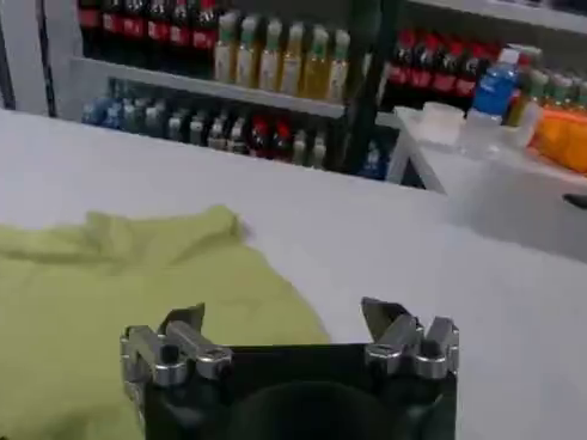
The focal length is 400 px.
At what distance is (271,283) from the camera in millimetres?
357

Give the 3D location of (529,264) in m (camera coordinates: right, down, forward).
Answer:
(0.283, 0.054, 0.484)

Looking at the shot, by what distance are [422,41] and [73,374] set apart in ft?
4.21

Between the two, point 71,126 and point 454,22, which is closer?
point 71,126

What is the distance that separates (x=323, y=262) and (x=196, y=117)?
3.680ft

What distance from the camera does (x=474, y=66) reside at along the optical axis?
4.017 ft

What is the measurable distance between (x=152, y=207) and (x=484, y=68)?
46.05 inches

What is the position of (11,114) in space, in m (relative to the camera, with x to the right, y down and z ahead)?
(-0.439, -0.164, 0.594)

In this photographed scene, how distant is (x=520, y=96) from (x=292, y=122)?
0.73m

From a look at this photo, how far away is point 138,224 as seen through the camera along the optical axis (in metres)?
0.40

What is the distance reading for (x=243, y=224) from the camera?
17.36 inches

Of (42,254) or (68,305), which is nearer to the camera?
(68,305)

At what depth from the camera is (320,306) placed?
348mm

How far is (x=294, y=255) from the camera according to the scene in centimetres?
40.8

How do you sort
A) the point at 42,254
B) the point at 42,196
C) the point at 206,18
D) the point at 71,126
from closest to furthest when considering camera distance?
the point at 42,254 → the point at 42,196 → the point at 71,126 → the point at 206,18

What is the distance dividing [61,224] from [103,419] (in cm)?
22.5

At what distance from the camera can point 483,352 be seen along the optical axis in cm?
33.8

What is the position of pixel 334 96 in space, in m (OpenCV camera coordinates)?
(0.126, -0.388, 1.259)

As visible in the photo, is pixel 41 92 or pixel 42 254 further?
pixel 41 92

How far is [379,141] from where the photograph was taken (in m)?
1.39

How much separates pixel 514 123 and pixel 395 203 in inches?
37.97

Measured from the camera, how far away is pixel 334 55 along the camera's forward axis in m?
1.22

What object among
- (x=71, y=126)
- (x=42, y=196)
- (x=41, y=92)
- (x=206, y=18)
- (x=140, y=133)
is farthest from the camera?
(x=41, y=92)
